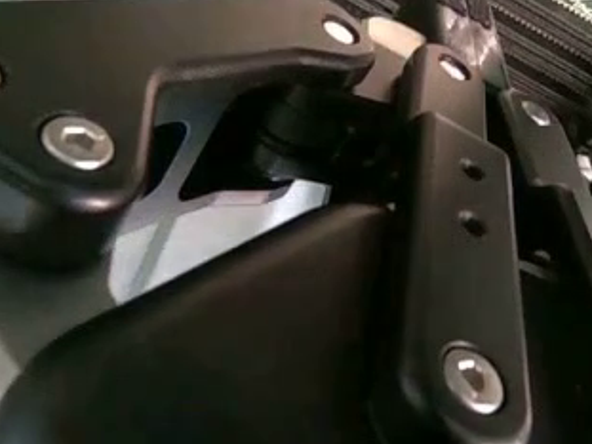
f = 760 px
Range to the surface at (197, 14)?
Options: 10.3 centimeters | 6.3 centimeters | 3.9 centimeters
10.3 centimeters

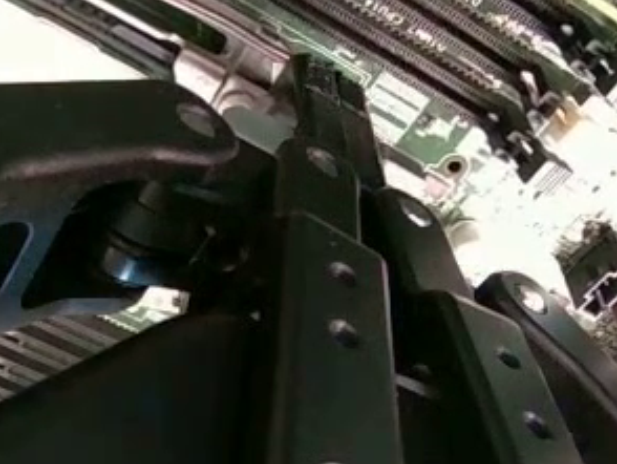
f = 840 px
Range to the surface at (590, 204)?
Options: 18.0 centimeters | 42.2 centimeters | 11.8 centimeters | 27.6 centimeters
18.0 centimeters

